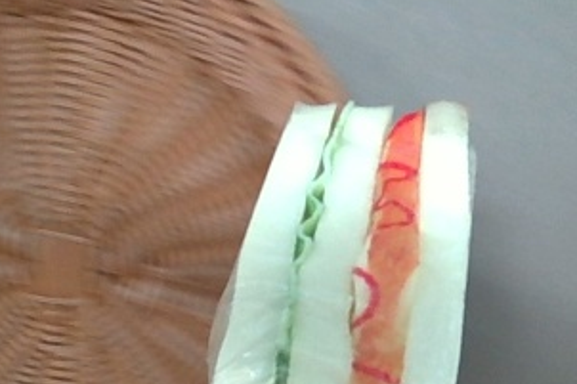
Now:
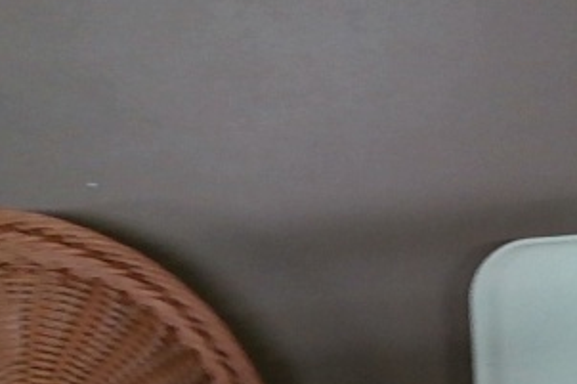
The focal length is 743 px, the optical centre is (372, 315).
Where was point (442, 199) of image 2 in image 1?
out of view
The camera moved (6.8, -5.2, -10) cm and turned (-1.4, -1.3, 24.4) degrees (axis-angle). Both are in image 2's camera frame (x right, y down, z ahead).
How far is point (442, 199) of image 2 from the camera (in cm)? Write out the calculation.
Match in image 1: out of view, so can't triangulate
Depth by eye ≈ 42.3 cm
